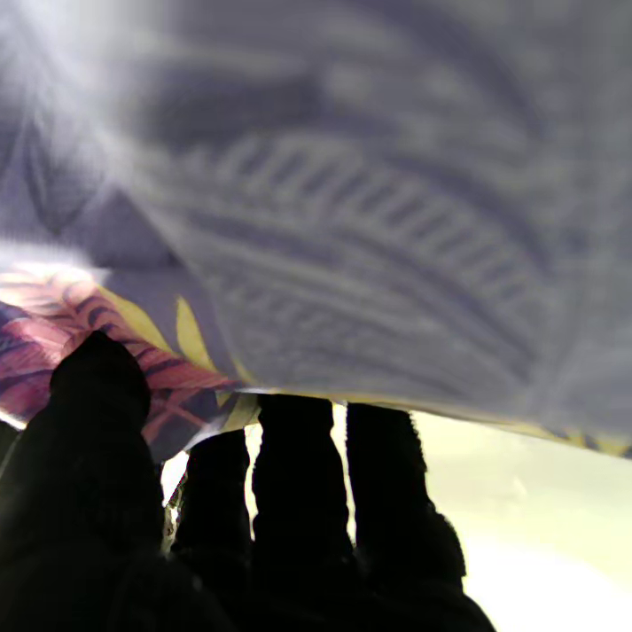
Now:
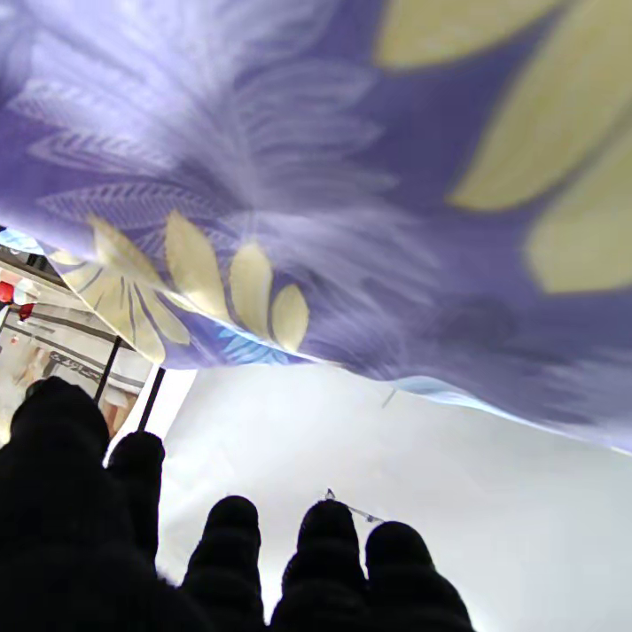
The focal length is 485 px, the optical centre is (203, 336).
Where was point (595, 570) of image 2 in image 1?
out of view
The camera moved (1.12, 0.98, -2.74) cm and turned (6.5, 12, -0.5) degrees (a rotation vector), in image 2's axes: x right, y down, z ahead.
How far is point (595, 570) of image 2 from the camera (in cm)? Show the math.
Same point in image 1: out of view, so can't triangulate
Depth by eye ≈ 47.5 cm
